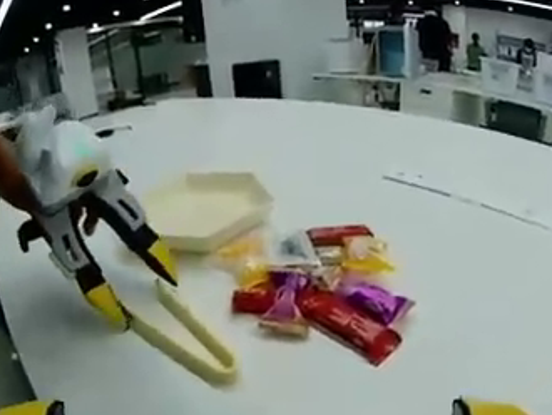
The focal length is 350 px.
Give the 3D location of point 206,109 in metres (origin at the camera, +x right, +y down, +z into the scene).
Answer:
(-0.285, -0.415, 1.428)

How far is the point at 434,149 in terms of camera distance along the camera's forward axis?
742mm

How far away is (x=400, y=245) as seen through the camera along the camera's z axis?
398mm

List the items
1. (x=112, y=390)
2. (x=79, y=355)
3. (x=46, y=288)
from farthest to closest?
(x=46, y=288) → (x=79, y=355) → (x=112, y=390)

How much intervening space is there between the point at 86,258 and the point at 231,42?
10.975 feet

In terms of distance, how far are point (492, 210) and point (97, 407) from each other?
55.3 centimetres

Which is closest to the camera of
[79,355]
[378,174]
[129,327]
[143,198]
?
[79,355]

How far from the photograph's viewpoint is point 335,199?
0.518 m

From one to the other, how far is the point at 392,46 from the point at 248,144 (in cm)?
204.6

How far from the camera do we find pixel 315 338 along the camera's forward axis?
27.7cm

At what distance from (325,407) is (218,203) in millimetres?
361

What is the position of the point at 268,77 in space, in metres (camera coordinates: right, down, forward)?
(-0.055, -1.112, 2.887)

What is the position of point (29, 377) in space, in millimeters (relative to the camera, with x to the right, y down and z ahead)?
(-223, 147, 234)

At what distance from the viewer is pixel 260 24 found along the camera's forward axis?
2899 mm

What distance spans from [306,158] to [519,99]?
6.794ft

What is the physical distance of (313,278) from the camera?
338 millimetres

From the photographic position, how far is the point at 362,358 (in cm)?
25.3

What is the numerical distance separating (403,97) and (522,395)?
245.2 cm

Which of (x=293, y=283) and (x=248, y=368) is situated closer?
(x=248, y=368)

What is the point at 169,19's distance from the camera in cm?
547.5

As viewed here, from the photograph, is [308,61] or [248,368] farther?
[308,61]

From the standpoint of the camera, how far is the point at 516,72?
1.835 metres

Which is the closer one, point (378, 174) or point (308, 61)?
point (378, 174)
